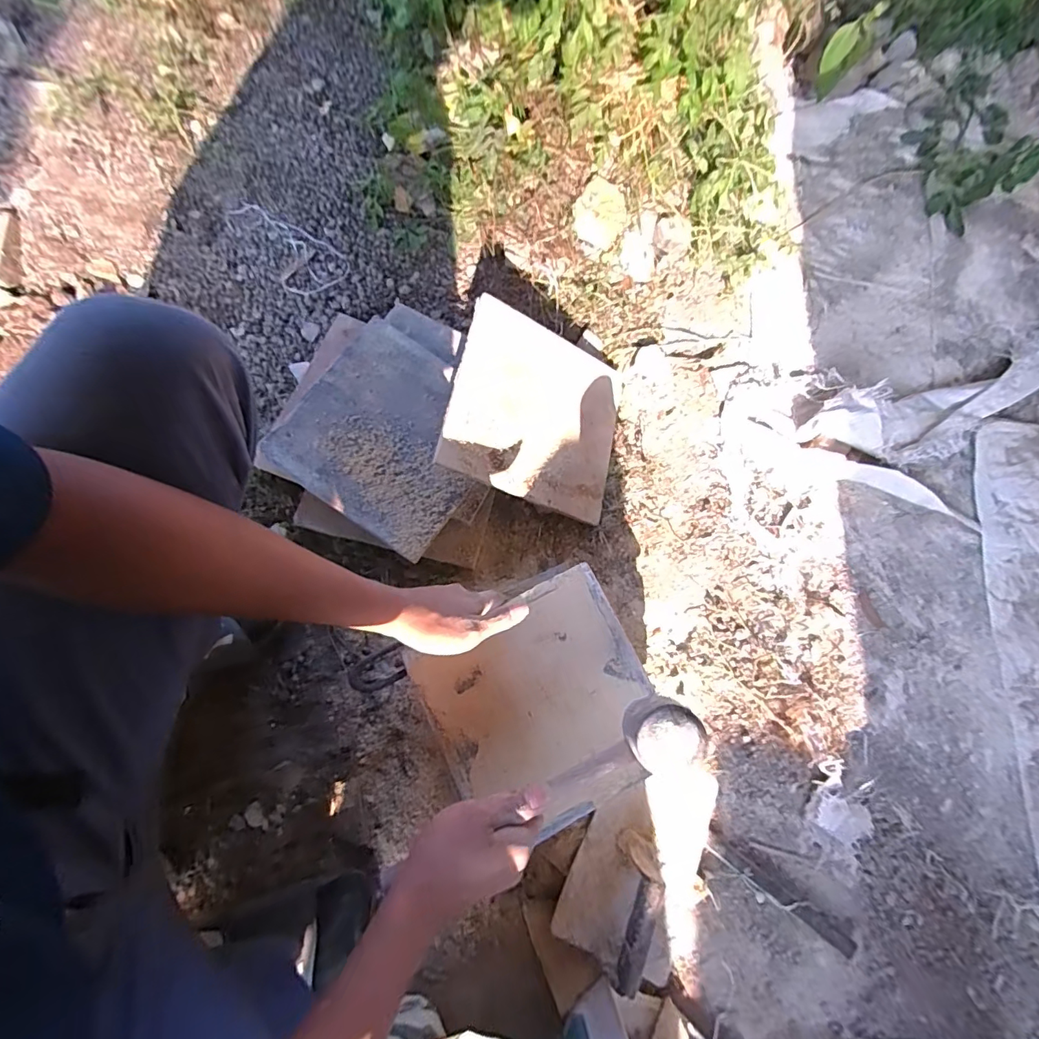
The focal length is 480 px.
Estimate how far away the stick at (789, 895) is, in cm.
58.8
